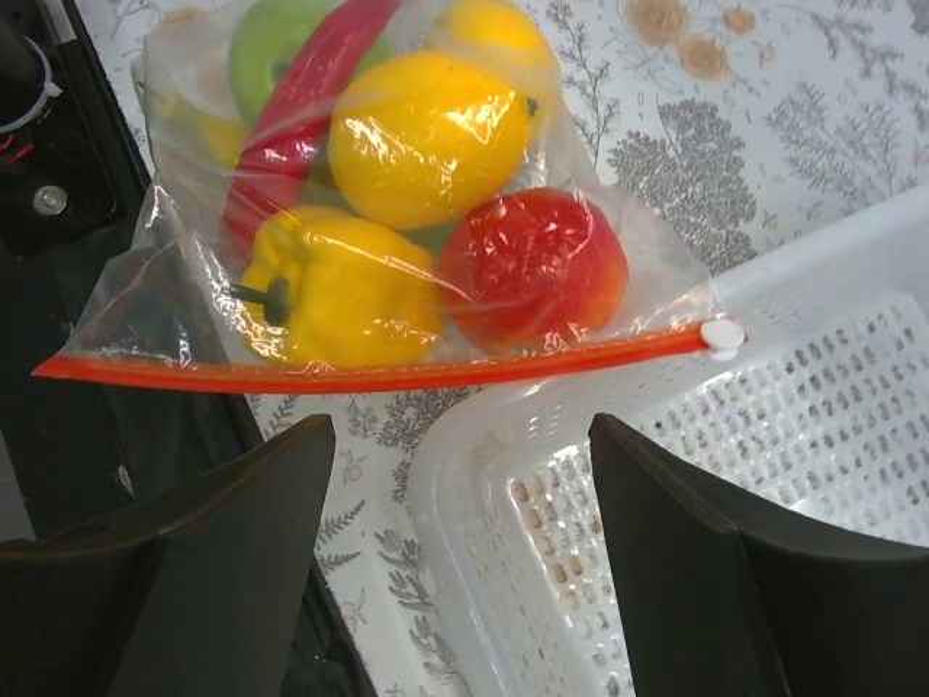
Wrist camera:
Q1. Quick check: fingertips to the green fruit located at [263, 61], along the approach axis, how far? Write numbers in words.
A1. seventeen centimetres

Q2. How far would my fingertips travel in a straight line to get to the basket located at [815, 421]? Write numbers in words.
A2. twenty-seven centimetres

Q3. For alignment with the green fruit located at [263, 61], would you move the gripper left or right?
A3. left

